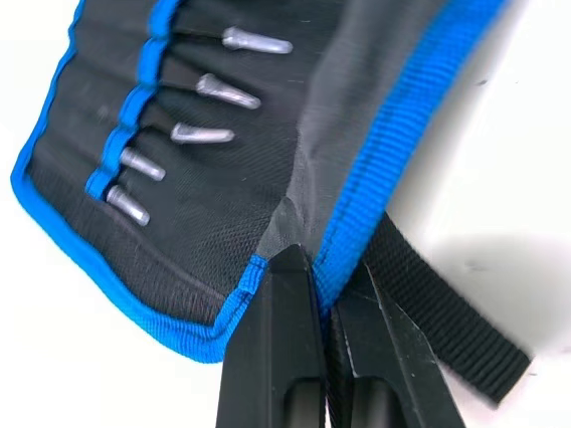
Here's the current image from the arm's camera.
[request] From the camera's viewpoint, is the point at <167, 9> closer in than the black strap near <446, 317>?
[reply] No
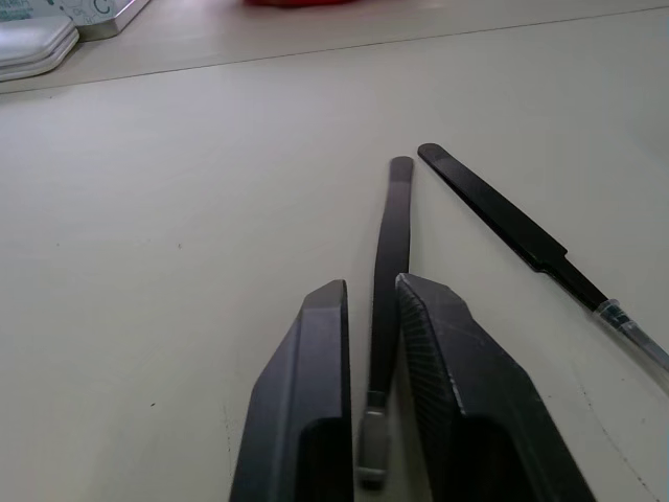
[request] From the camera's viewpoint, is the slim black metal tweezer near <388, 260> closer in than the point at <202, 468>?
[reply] No
